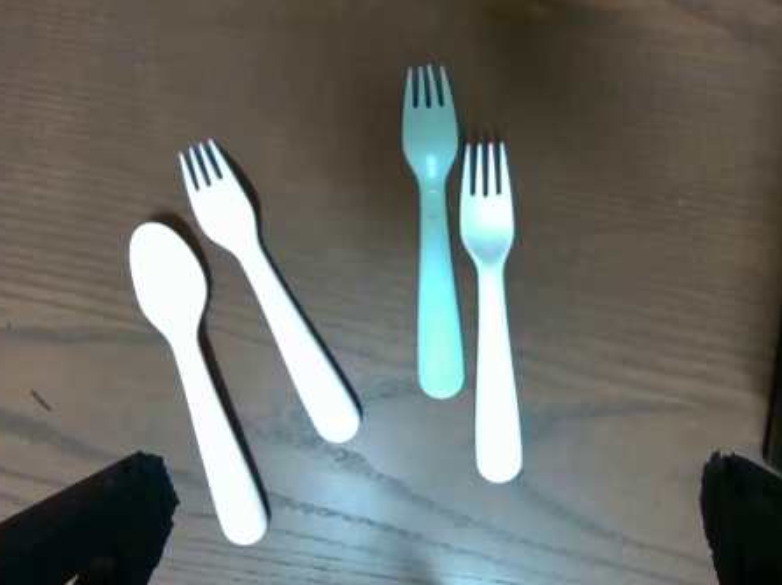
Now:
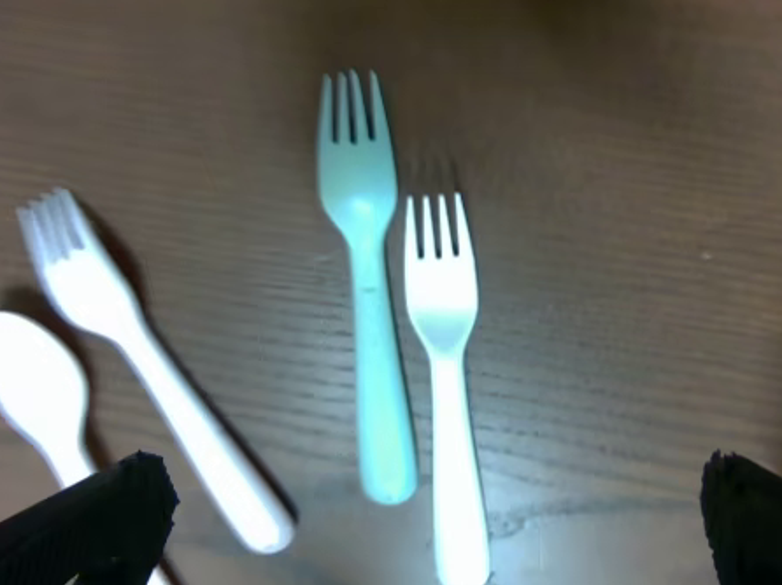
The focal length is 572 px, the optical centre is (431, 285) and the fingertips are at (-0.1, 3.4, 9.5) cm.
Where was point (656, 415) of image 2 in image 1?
[651, 329]
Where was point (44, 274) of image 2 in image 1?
[190, 198]
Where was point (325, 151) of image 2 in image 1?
[407, 115]
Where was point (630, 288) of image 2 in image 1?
[626, 225]
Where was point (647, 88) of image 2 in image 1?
[632, 83]
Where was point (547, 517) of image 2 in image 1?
[567, 417]
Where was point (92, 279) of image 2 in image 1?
[226, 203]
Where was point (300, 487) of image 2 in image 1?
[369, 387]
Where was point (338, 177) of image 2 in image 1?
[417, 133]
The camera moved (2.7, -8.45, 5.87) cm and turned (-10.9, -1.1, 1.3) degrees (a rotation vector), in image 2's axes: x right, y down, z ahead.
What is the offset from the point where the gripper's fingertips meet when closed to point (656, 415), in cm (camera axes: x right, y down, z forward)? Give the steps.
Match in image 1: (651, 329)
Lens distortion: small
With the camera's turn undone = (651, 329) rotated by (10.9, 1.1, -1.3) degrees = (664, 215)
Disparity in y = 215 − 415 = -200 px
Pixels from centre = 215 − 285 = -70 px
Depth = (focal length × move down − pixels from centre × move ahead) / disparity = (572 × (-8.45) − (-70) × 5.87) / (-200) = (-4833.4 − (-410.9)) / (-200) = -4422.5 / (-200) = 22.1 cm
Right of the camera = (x − centre x) × depth / focal length = (656 − 431) × 22.1 / 572 = 8.7 cm
Down from the camera = (y − centre y) × depth / focal length = (415 − 285) × 22.1 / 572 = 5.0 cm
Offset = (right, down, depth) − fingertips = (8.7, 5.0, 22.1) − (-0.1, 3.4, 9.5) = (8.8, 1.6, 12.6) cm
Is that point where the fingertips would close? no
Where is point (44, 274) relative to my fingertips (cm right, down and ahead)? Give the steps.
Match in image 1: (190, 198)
Lens distortion: small
With the camera's turn undone = (190, 198) rotated by (10.9, 1.1, -1.3) degrees = (188, 89)
Disparity in y = 89 − 274 = -185 px
Pixels from centre = 89 − 285 = -196 px
Depth = (focal length × move down − pixels from centre × move ahead) / disparity = (572 × (-8.45) − (-196) × 5.87) / (-185) = (-4833.4 − (-1150.52)) / (-185) = -3682.88 / (-185) = 19.9 cm
Right of the camera = (x − centre x) × depth / focal length = (44 − 431) × 19.9 / 572 = -13.5 cm
Down from the camera = (y − centre y) × depth / focal length = (274 − 285) × 19.9 / 572 = -0.4 cm
Offset = (right, down, depth) − fingertips = (-13.5, -0.4, 19.9) − (-0.1, 3.4, 9.5) = (-13.4, -3.8, 10.4) cm
Is that point where the fingertips would close? no
